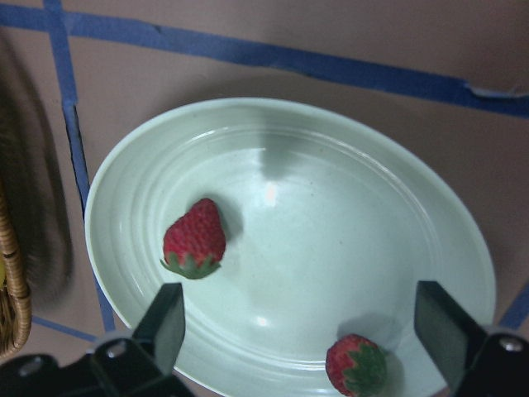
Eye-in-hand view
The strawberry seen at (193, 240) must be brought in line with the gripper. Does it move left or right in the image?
right
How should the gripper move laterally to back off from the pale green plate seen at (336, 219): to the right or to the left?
left
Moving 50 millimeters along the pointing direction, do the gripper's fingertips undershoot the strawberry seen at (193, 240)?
no
